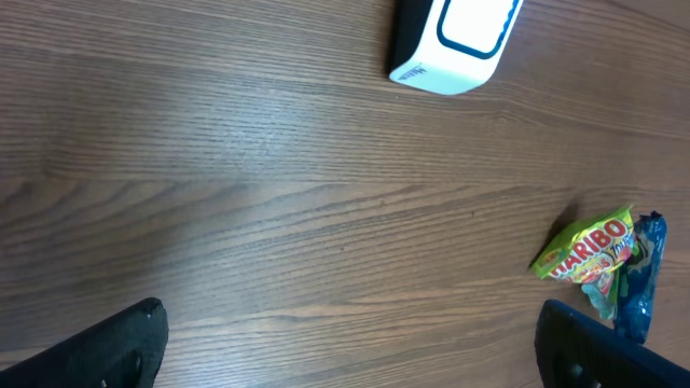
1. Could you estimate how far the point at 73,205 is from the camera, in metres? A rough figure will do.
0.25 m
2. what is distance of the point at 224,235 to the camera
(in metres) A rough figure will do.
0.30 m
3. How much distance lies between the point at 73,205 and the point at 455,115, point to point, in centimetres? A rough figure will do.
36 cm
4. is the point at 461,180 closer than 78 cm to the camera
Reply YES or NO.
YES
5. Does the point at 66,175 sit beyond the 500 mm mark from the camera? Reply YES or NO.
NO
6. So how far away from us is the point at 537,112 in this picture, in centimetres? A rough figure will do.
44 cm
